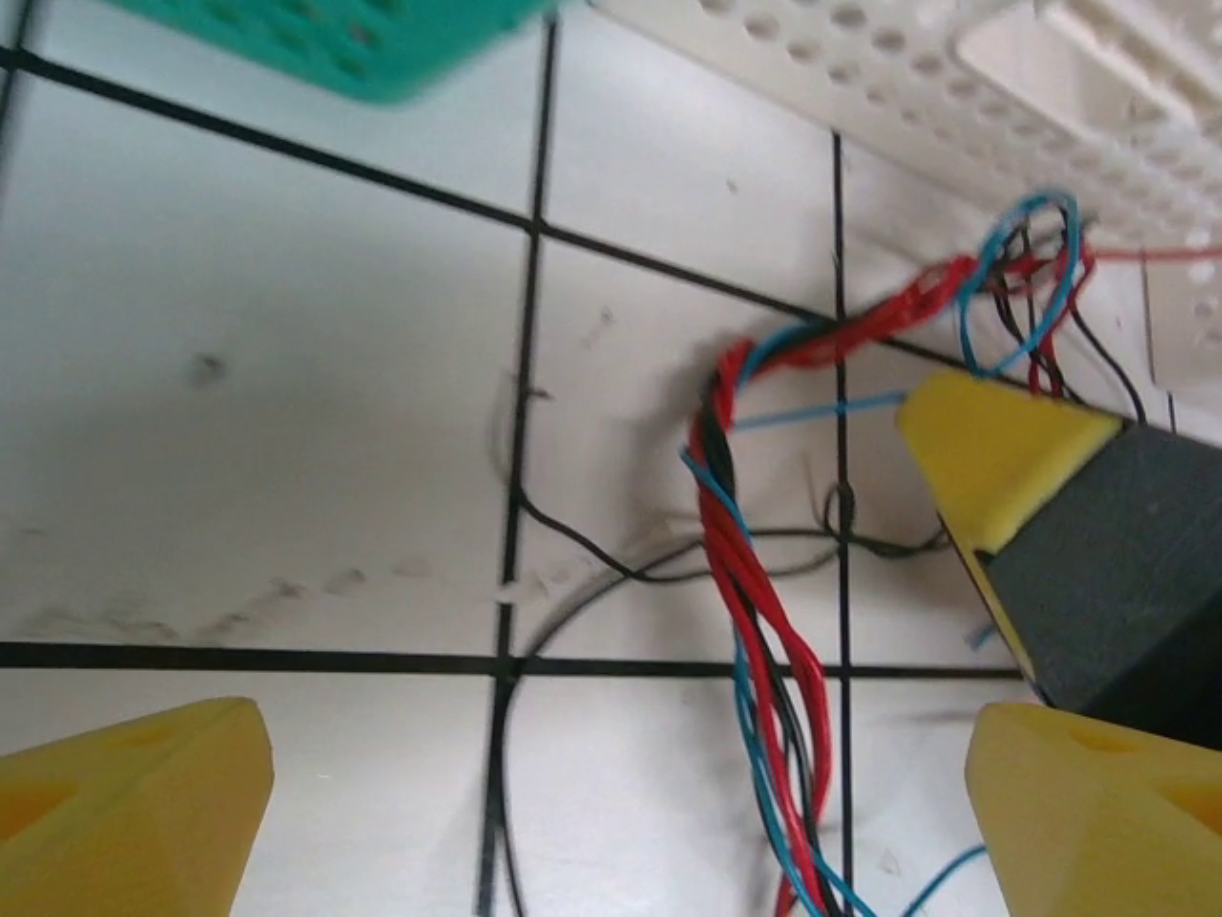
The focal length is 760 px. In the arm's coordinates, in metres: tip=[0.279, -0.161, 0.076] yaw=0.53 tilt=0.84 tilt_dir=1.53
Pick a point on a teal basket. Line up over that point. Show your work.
Teal basket: pixel (367, 48)
Going straight down, the gripper lands at: (440, 696)
Gap right in the image ≈ -0.030 m
Gap up in the image ≈ 0.115 m
Image right, in the arm's axes = (cos(yaw), sin(yaw)) = (cos(0.53), sin(0.53)) = (0.863, 0.506)
Image up, in the arm's axes = (-sin(yaw), cos(yaw)) = (-0.506, 0.863)
Move = gap right × image right + gap up × image up = -0.030 × (0.863, 0.506) + 0.115 × (-0.506, 0.863) = (-0.084, 0.084) m
Target = tip + move = (0.279, -0.161) + (-0.084, 0.084) = (0.195, -0.077) m
Length of the move = √((-0.084)² + 0.084²) = 0.119 m
Lined up to begin with (within 0.02 m)? 0.119 ≥ 0.02, so no
